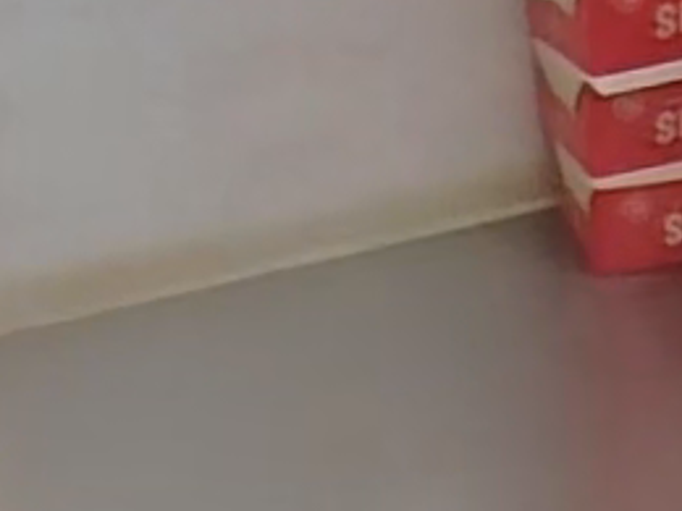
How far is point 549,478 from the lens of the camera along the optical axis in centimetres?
116.9

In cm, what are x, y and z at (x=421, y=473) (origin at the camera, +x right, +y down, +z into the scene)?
(6.1, 16.4, 120.2)

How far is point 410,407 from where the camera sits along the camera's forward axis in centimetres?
118.5

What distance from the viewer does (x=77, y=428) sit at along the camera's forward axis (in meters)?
1.21

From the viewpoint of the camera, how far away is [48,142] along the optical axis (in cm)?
97.7

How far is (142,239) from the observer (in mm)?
1000

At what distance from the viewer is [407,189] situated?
40.13 inches

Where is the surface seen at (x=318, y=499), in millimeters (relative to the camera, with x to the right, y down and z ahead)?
(-16, 186, 1228)

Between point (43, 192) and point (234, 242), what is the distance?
0.12 metres

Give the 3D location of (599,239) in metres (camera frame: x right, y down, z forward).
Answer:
(0.153, -0.009, 0.932)

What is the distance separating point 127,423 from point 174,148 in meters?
0.30

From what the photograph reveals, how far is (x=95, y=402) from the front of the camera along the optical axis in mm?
1208

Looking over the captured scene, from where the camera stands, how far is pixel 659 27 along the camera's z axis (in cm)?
88.4

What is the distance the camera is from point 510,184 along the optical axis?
3.343ft

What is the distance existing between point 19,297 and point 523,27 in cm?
35.3
